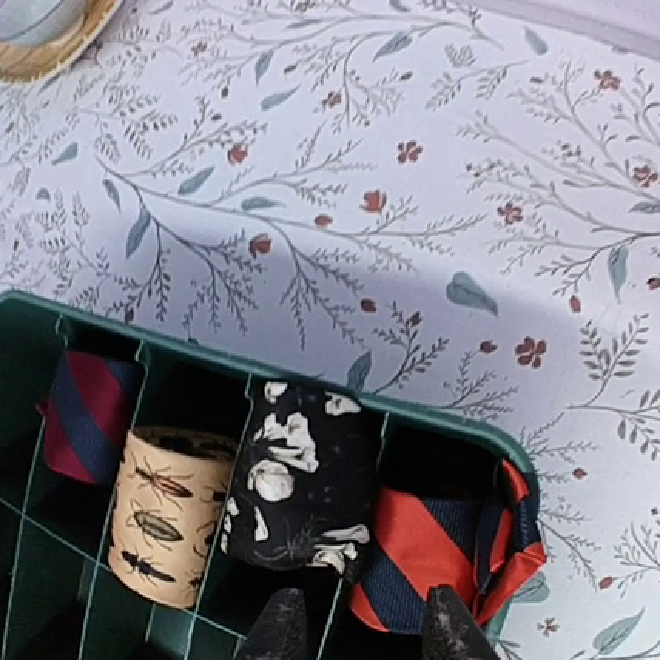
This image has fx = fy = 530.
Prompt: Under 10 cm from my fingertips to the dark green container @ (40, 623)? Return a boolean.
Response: False

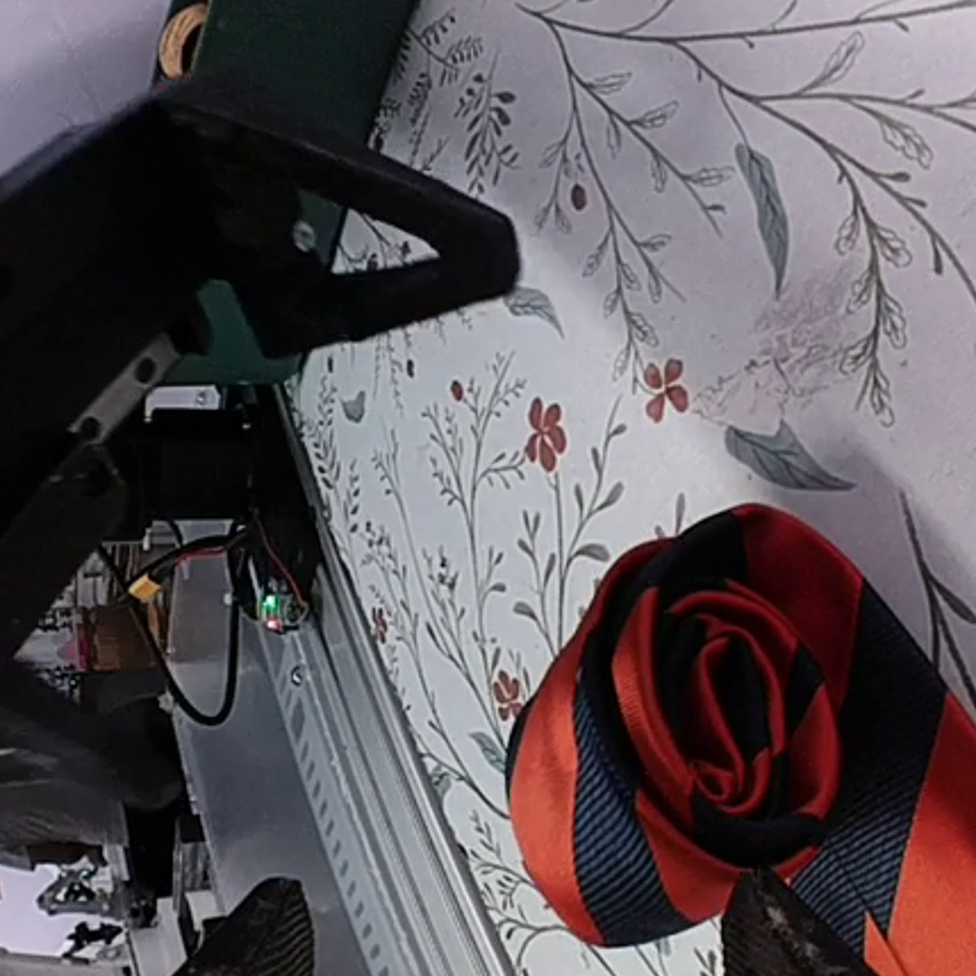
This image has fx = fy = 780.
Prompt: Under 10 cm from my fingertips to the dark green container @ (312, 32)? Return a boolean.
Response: False

